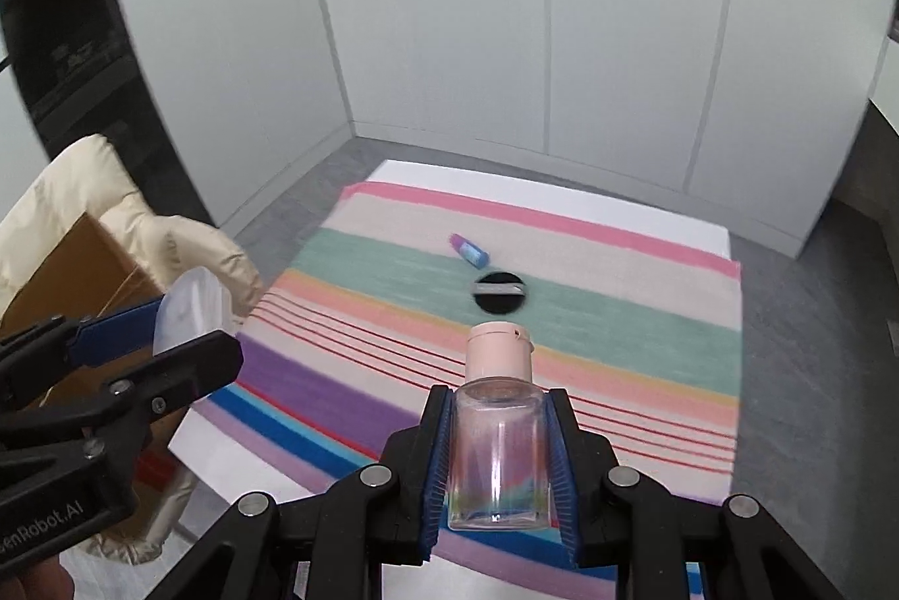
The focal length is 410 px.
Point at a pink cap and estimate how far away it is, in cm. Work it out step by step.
Pixel: (496, 347)
Edge pixels: (466, 352), (531, 352)
Size in pixels = 531 - 466 = 65 px
Physical size: about 1.9 cm
Distance from the camera = focal length * physical size / size in pixels = 410 * 1.9 / 65 = 12.0 cm
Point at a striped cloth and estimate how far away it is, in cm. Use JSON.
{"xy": [631, 321], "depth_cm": 41.1}
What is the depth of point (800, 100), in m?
0.725
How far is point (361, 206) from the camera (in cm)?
55.9
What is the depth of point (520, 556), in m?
0.274
